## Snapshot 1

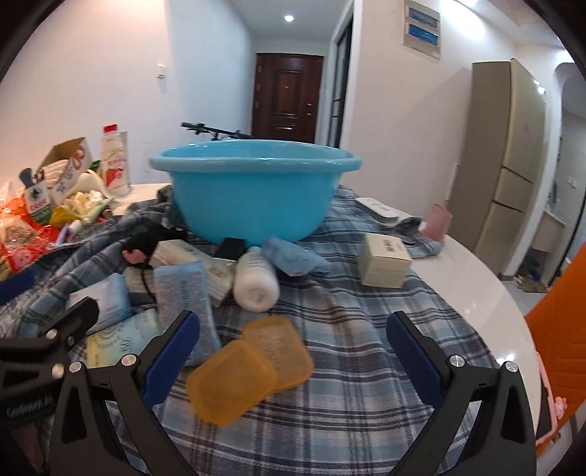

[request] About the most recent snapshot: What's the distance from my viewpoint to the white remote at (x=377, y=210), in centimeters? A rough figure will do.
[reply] 42 centimetres
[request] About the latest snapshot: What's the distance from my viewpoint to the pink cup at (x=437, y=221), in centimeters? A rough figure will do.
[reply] 34 centimetres
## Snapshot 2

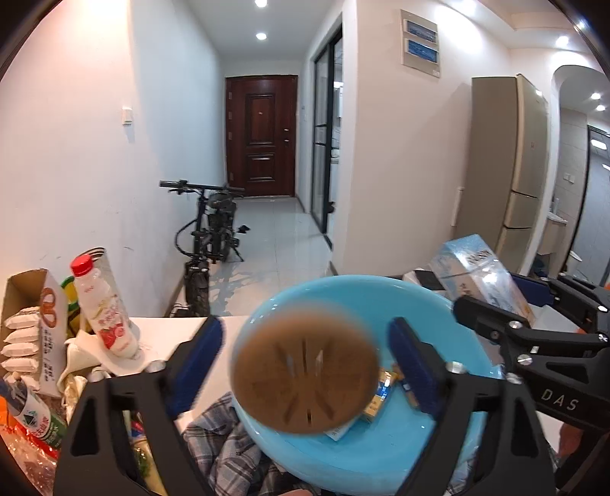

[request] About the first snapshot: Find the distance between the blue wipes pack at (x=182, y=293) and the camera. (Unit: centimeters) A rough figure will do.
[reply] 15 centimetres
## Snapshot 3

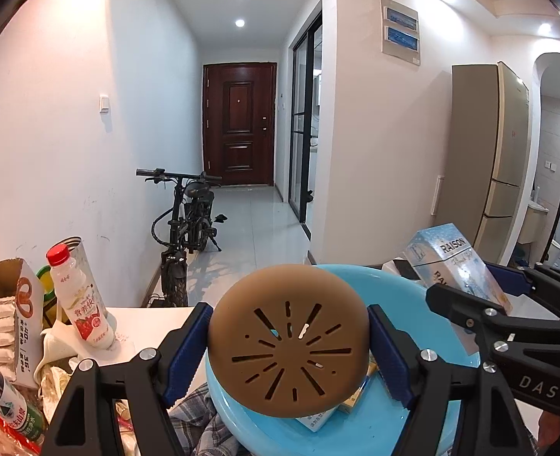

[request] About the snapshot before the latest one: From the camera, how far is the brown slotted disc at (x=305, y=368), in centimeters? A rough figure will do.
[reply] 10 centimetres
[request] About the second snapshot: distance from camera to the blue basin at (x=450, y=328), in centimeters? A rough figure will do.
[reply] 27 centimetres
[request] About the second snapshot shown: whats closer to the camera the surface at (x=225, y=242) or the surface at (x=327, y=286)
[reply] the surface at (x=327, y=286)
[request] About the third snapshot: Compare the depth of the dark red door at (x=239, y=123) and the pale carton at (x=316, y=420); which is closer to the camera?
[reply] the pale carton
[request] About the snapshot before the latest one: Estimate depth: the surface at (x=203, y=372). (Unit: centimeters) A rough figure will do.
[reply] 8 centimetres
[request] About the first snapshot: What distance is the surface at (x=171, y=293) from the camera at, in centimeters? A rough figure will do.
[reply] 15 centimetres
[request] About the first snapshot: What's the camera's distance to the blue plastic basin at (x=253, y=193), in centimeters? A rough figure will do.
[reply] 21 centimetres
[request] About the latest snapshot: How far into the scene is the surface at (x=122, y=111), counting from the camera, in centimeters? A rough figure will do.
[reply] 102 centimetres
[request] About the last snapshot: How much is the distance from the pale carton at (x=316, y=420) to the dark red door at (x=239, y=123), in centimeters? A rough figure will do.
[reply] 384 centimetres
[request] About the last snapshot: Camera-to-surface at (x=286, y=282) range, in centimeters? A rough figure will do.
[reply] 9 centimetres
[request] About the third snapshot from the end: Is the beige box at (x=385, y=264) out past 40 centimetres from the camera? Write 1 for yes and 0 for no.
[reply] 0
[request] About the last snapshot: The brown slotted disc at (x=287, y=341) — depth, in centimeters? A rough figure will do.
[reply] 9 centimetres
